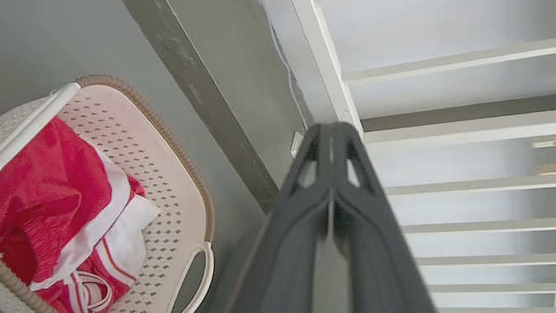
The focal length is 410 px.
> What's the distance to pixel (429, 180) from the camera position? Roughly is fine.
Approx. 1224 millimetres.
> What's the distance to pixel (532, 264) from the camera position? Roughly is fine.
Approx. 1168 millimetres.
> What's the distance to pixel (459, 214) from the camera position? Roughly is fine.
Approx. 1190 millimetres.
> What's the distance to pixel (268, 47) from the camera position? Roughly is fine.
Approx. 941 millimetres.
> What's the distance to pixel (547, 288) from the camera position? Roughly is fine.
Approx. 1226 millimetres.
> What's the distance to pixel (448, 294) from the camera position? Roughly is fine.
Approx. 1410 millimetres.
